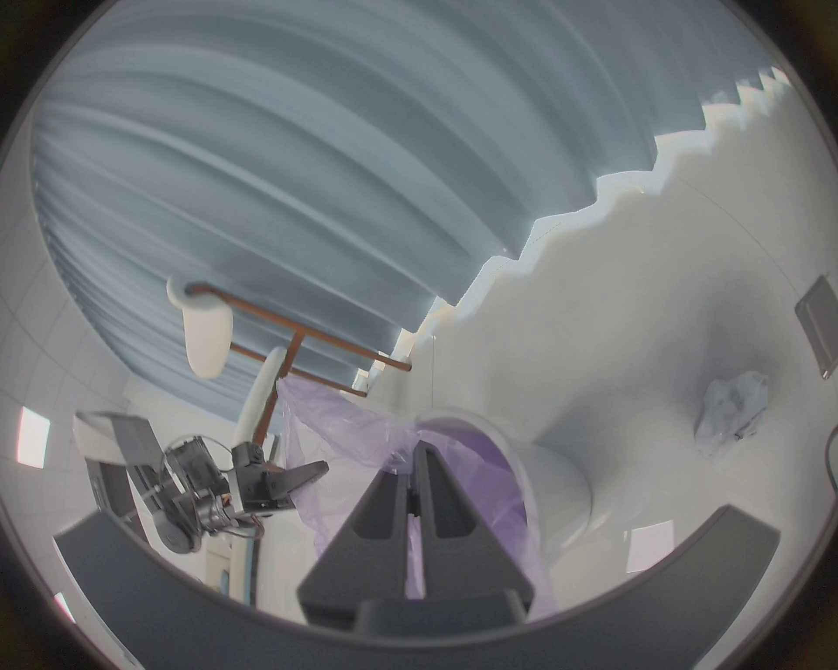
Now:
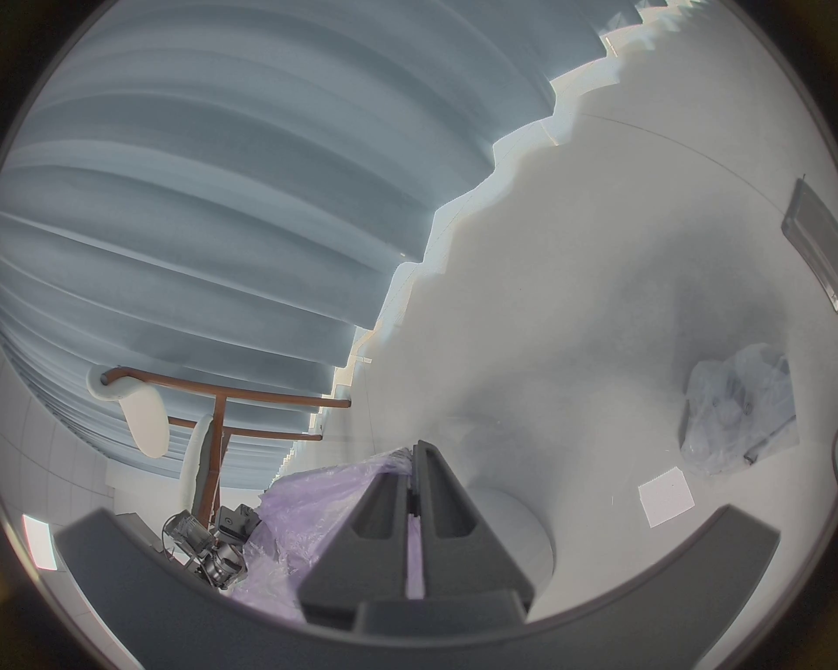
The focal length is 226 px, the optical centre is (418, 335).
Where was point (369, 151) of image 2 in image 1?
[502, 157]
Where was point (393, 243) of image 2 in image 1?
[500, 237]
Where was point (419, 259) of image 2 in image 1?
[515, 257]
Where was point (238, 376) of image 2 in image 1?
[312, 319]
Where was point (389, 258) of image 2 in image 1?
[485, 249]
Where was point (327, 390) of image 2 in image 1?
[389, 351]
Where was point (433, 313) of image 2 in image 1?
[519, 304]
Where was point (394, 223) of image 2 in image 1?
[504, 221]
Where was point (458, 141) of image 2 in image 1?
[575, 171]
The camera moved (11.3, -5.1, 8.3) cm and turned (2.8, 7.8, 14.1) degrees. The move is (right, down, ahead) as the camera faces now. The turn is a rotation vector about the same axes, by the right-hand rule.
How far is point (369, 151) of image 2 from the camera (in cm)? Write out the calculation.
Match in image 1: (502, 157)
Lens distortion: too large to triangulate
Estimated depth ~ 32.7 cm
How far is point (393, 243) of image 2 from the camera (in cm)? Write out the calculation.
Match in image 1: (500, 237)
Lens distortion: too large to triangulate
Estimated depth ~ 42.9 cm
